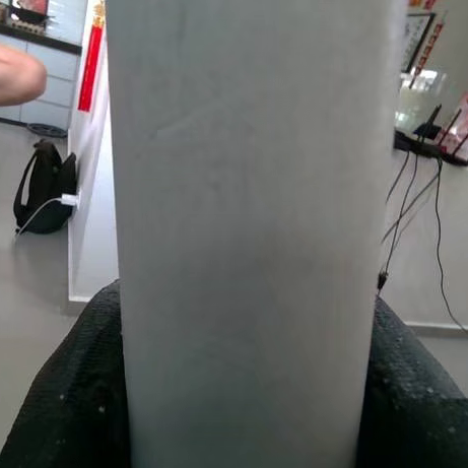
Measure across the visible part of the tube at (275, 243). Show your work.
Actual span ≈ 3.6 cm
Opposite edges: (118, 243), (378, 243)
Span in the image = 378 - 118 = 260 px
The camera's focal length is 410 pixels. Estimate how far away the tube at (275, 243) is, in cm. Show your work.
Depth = focal length * actual span / span in the image = 410 * 3.6 / 260 = 5.7 cm
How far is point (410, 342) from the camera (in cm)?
6.6
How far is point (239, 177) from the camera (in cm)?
5.3
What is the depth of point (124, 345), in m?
0.060
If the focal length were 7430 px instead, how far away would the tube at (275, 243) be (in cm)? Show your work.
Depth = focal length * actual span / span in the image = 7430 * 3.6 / 260 = 102.9 cm
